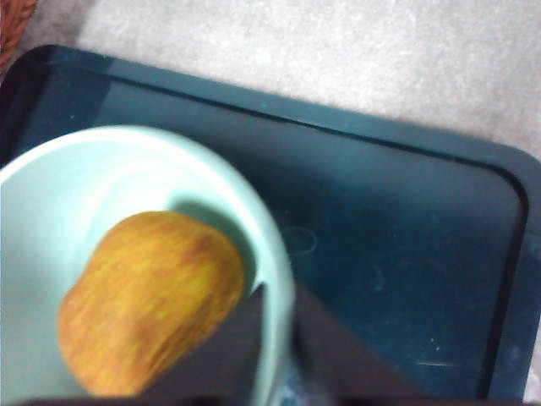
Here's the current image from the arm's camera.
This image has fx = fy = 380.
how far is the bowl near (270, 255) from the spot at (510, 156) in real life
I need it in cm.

about 11.2 cm

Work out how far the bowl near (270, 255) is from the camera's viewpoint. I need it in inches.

about 4.2 in

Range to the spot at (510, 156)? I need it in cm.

about 15.5 cm

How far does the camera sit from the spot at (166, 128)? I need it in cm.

about 18.6 cm

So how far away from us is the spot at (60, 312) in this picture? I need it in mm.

about 129 mm

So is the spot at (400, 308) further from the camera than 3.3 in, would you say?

yes

